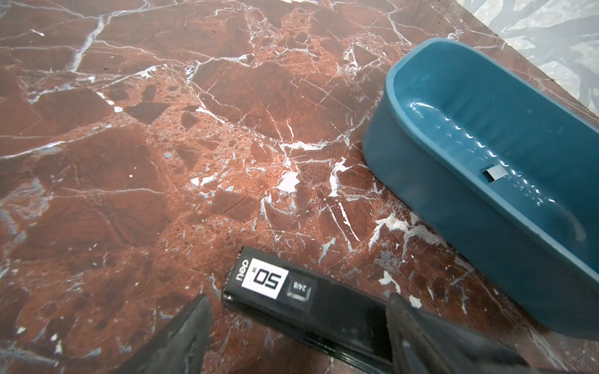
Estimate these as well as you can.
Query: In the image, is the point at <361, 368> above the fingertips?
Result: No
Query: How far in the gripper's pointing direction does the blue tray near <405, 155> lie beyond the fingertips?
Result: 79 mm
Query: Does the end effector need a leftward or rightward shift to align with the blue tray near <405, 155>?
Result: Right
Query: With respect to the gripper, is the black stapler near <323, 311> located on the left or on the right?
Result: Right
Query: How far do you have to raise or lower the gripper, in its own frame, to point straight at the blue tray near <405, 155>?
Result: 39 mm up
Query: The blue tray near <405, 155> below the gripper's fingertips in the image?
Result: No
